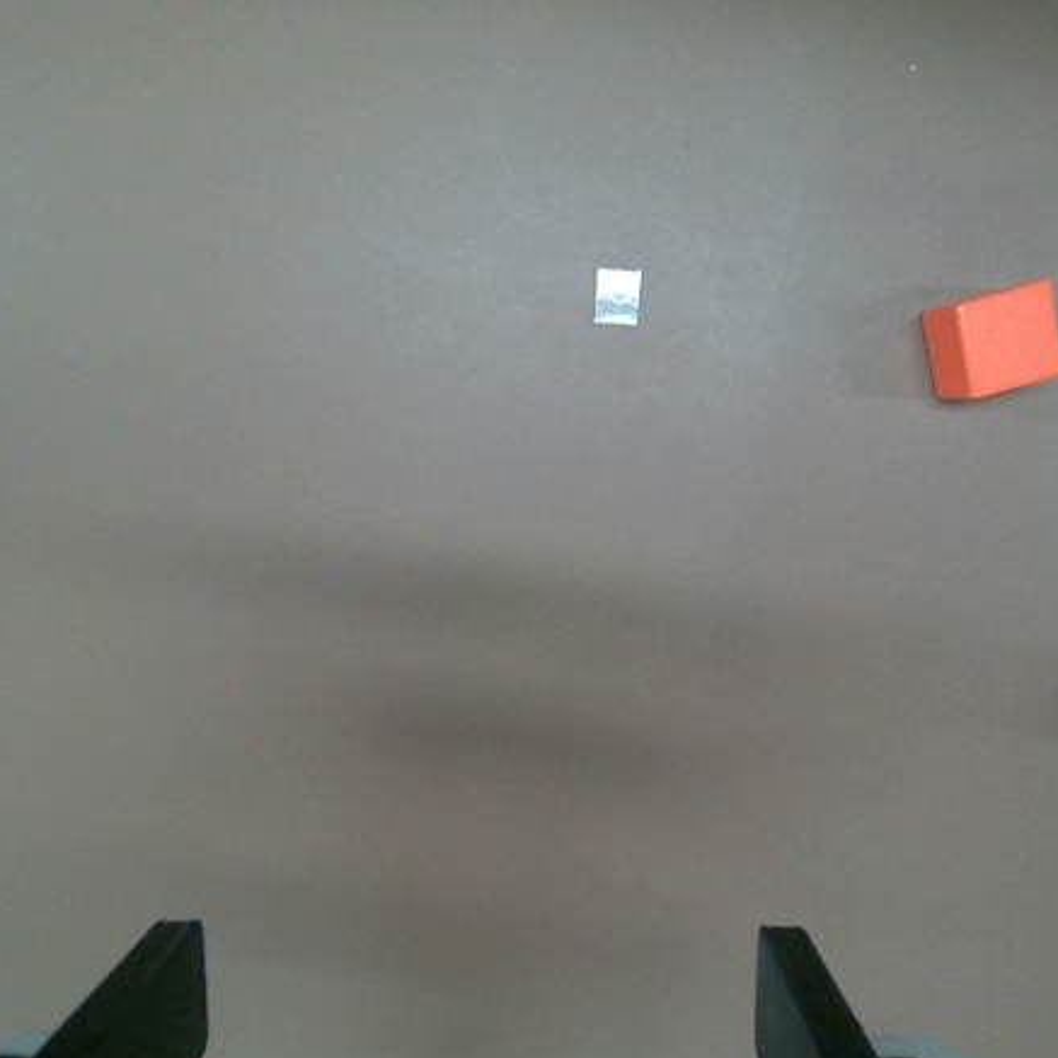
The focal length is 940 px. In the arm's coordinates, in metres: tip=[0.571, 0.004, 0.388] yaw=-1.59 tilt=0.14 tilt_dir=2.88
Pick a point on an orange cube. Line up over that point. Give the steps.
Orange cube: pixel (993, 337)
Spot straight below the gripper: (546, 549)
Error right in the picture ≈ 0.228 m
Error up in the picture ≈ 0.112 m
Picture right, in the arm's axes = (cos(yaw), sin(yaw)) = (cos(-1.59), sin(-1.59)) = (-0.019, -1.000)
Picture up, in the arm's axes = (-sin(yaw), cos(yaw)) = (1.000, -0.019)
Move = error right * picture right + error up * picture up = 0.228 * (-0.019, -1.000) + 0.112 * (1.000, -0.019) = (0.108, -0.230) m
Goal = tip + move = (0.571, 0.004) + (0.108, -0.230) = (0.679, -0.226) m
Distance to move = sqrt(0.108^2 + (-0.230)^2) = 0.254 m
Lined up before the move (within 0.02 m)? 0.254 >= 0.02, so no
